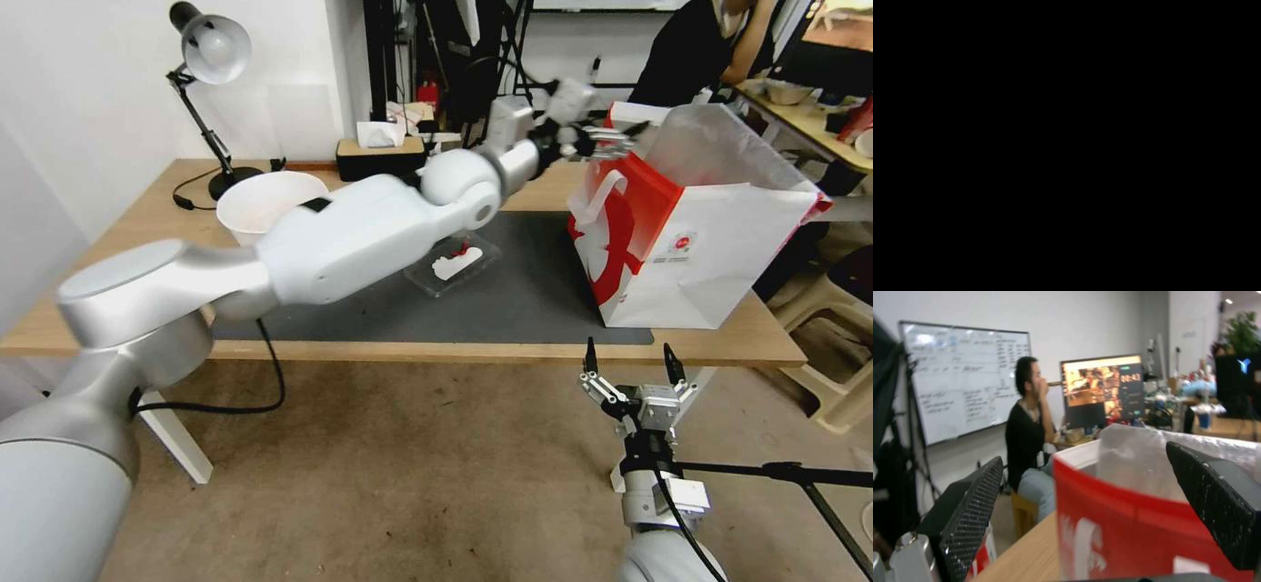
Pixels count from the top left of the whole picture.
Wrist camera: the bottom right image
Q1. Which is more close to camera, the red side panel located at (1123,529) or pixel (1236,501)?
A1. pixel (1236,501)

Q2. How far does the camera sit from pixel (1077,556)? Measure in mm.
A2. 247 millimetres

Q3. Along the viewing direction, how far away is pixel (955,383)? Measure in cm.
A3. 209.6 centimetres

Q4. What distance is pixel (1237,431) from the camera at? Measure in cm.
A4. 124.5 centimetres

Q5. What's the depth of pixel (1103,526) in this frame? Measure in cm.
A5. 21.5 centimetres

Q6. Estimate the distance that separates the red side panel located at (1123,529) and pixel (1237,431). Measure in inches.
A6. 58.1 inches

